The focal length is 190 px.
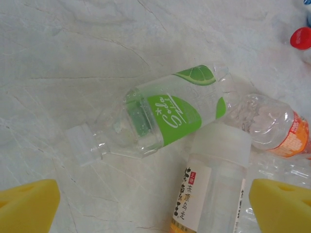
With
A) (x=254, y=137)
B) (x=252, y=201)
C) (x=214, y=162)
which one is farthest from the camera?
(x=254, y=137)

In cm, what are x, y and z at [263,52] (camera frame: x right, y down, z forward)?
(17.3, -10.2, 29.6)

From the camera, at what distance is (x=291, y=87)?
1.018 feet

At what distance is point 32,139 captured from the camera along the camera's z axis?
0.540 ft

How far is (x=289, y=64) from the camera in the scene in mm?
316

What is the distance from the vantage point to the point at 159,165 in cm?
20.5

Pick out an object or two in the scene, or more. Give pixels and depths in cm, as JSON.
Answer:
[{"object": "white-capped bottle", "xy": [213, 182], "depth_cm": 17.2}, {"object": "green-labelled bottle", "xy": [165, 114], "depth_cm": 15.2}]

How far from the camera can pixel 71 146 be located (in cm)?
17.5

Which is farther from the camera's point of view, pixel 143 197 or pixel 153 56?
pixel 153 56

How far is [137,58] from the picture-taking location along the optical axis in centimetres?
21.3

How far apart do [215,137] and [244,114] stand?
0.06 meters

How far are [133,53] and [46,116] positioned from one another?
11.0cm

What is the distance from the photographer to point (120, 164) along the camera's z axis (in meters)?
0.19

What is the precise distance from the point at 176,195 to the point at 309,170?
237mm

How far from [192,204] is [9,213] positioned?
14.1 cm

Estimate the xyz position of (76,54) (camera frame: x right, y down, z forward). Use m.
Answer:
(-0.075, -0.062, 0.189)

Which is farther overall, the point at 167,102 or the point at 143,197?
the point at 143,197

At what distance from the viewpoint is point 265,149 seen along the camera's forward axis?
224mm
